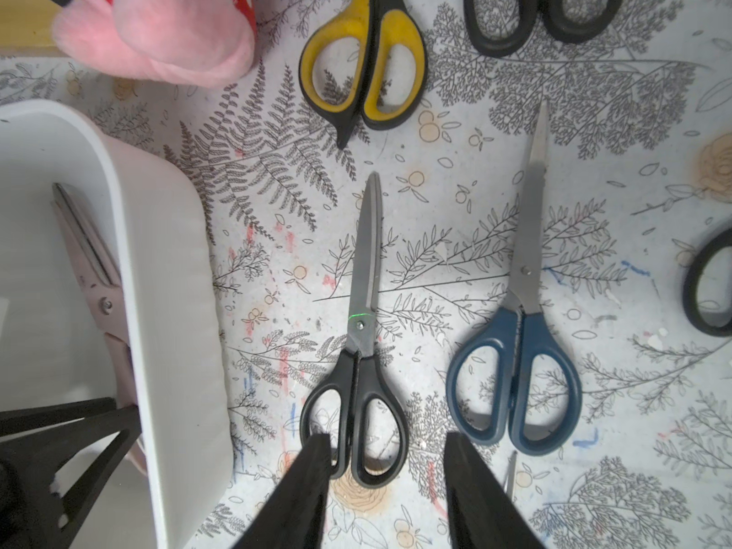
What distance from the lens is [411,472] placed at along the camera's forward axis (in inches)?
7.35

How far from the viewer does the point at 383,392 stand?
179mm

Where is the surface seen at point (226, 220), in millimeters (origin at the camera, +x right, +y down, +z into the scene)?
(-91, -33, 208)

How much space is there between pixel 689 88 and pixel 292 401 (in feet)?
0.87

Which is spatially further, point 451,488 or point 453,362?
point 453,362

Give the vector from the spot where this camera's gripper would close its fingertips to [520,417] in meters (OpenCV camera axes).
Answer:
(0.074, 0.019, 0.061)

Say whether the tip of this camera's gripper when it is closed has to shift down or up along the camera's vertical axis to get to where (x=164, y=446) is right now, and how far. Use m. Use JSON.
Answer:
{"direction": "down", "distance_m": 0.028}

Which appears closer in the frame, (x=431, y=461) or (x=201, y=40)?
(x=201, y=40)

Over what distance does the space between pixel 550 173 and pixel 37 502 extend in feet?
0.99

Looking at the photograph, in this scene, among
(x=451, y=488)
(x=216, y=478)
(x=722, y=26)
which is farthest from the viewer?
(x=216, y=478)

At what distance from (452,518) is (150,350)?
149mm

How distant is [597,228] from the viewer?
149 millimetres

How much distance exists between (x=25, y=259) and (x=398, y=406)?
11.20 inches

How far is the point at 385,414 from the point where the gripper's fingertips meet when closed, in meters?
0.10

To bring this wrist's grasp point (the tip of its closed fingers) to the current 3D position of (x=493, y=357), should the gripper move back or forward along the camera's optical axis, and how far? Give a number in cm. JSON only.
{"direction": "forward", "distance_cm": 7.3}

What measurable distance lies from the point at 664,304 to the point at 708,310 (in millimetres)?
19

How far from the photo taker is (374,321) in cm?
18.1

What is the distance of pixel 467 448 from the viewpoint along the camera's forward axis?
83 millimetres

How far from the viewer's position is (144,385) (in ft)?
0.50

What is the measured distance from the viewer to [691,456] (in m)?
0.14

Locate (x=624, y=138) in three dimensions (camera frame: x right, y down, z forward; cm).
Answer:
(12.8, -6.2, 14.3)

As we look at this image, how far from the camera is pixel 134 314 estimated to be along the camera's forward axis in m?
0.15

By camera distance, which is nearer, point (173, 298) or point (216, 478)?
point (173, 298)

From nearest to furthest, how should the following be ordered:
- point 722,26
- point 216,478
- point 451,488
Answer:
point 451,488, point 722,26, point 216,478

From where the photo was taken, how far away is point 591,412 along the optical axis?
0.16 metres

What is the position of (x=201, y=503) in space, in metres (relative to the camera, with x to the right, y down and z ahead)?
(-0.094, 0.123, 0.184)
